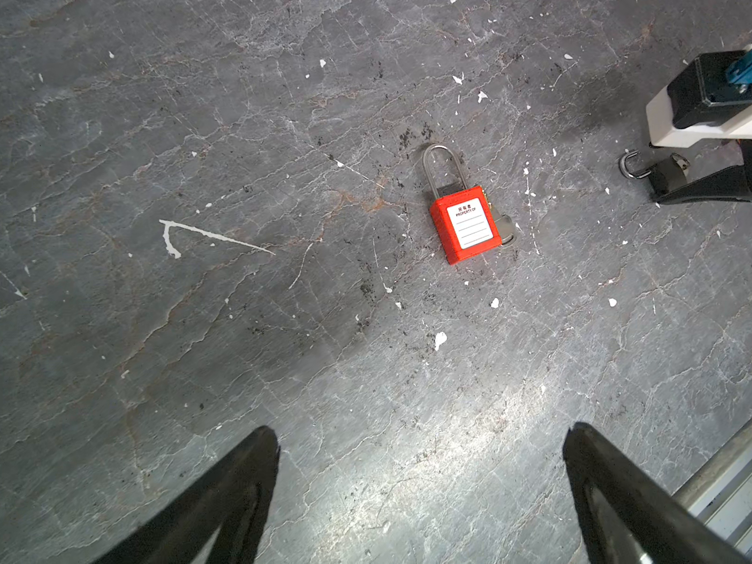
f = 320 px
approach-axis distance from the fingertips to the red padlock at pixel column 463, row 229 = 15.4 centimetres
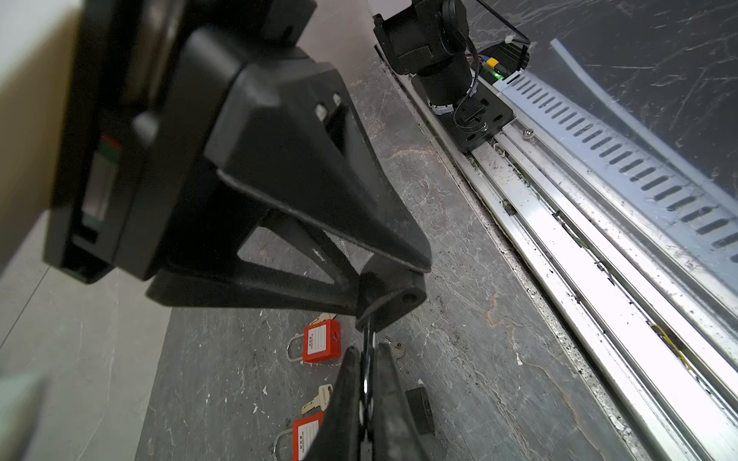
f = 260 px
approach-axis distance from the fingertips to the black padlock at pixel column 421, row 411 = 7.1 centimetres
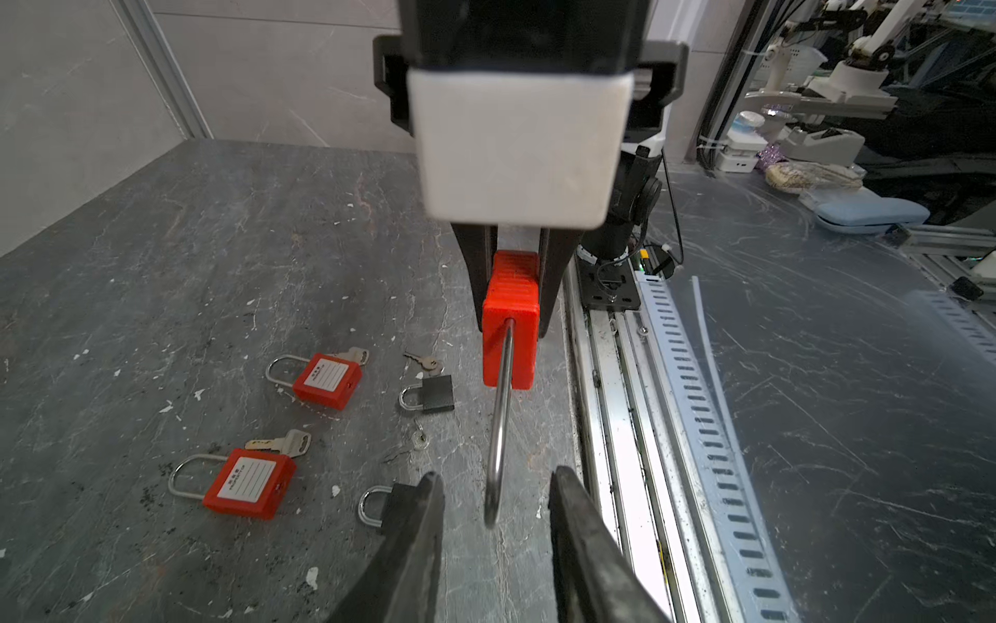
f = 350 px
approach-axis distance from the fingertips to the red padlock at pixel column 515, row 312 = 4.9 centimetres
